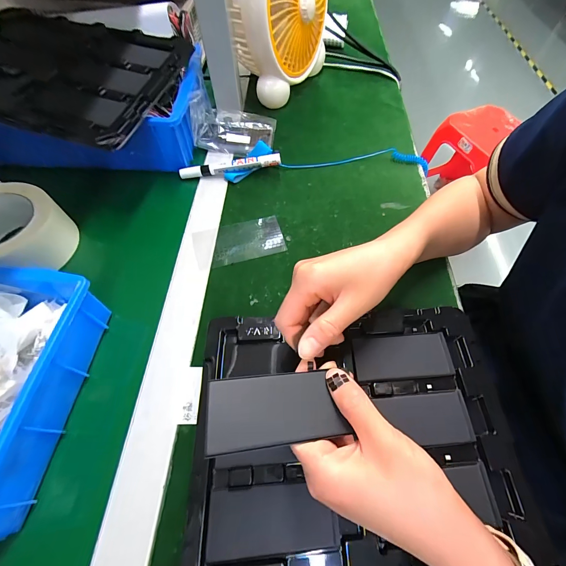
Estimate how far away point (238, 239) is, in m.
0.37
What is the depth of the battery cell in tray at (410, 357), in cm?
30.2
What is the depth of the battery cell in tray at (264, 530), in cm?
22.9
